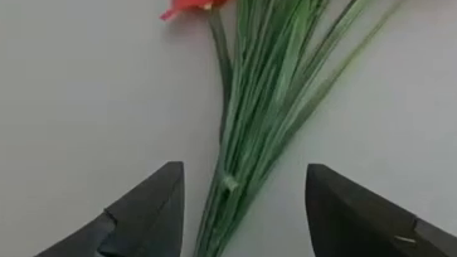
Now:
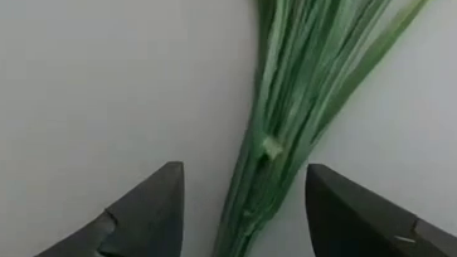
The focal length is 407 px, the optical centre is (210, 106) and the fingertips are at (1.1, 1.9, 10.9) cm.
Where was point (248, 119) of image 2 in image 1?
[216, 158]
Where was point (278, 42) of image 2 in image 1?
[235, 105]
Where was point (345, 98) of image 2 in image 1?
[284, 146]
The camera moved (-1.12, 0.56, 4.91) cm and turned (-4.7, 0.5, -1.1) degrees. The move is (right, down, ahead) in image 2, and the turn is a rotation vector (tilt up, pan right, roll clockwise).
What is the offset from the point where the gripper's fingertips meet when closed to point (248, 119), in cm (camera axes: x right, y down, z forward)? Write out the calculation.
In image 1: (216, 158)
Lens distortion: small
Corrected for the turn = (216, 158) rotated by (4.7, -0.5, 1.1) degrees = (212, 124)
Disparity in x = 212 - 248 = -36 px
Pixels from centre = 212 - 210 = 2 px
Depth = (focal length * move right - pixels from centre * move ahead) / disparity = (407 * (-1.12) - 2 * 4.91) / (-36) = (-455.84 - 9.82) / (-36) = -465.66 / (-36) = 12.9 cm
Right of the camera = (x - centre x) * depth / focal length = (248 - 210) * 12.9 / 407 = 1.2 cm
Down from the camera = (y - centre y) * depth / focal length = (119 - 106) * 12.9 / 407 = 0.4 cm
Offset = (right, down, depth) - fingertips = (1.2, 0.4, 12.9) - (1.1, 1.9, 10.9) = (0.1, -1.5, 2.0) cm
Is that point where the fingertips would close? no
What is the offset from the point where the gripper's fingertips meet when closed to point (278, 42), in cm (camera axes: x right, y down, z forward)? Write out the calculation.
In image 1: (235, 105)
Lens distortion: small
Corrected for the turn = (235, 105) rotated by (4.7, -0.5, 1.1) degrees = (232, 72)
Disparity in x = 232 - 278 = -46 px
Pixels from centre = 232 - 210 = 22 px
Depth = (focal length * move right - pixels from centre * move ahead) / disparity = (407 * (-1.12) - 22 * 4.91) / (-46) = (-455.84 - 108.02) / (-46) = -563.86 / (-46) = 12.3 cm
Right of the camera = (x - centre x) * depth / focal length = (278 - 210) * 12.3 / 407 = 2.1 cm
Down from the camera = (y - centre y) * depth / focal length = (42 - 106) * 12.3 / 407 = -1.9 cm
Offset = (right, down, depth) - fingertips = (2.1, -1.9, 12.3) - (1.1, 1.9, 10.9) = (1.0, -3.8, 1.4) cm
Is that point where the fingertips would close? no
